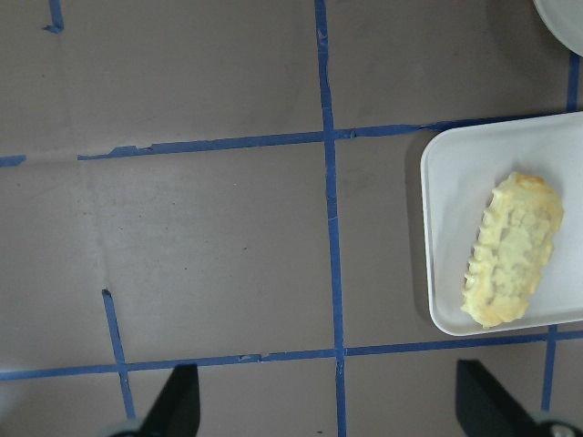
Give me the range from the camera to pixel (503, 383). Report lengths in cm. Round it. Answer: 48 centimeters
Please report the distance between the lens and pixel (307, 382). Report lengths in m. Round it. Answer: 0.48 meters
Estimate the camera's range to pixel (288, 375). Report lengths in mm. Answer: 477 millimeters
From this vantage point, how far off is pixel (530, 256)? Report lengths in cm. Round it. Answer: 40 centimeters
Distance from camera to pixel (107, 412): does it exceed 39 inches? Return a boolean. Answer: False
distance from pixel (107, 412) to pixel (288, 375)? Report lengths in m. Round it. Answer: 0.21 meters
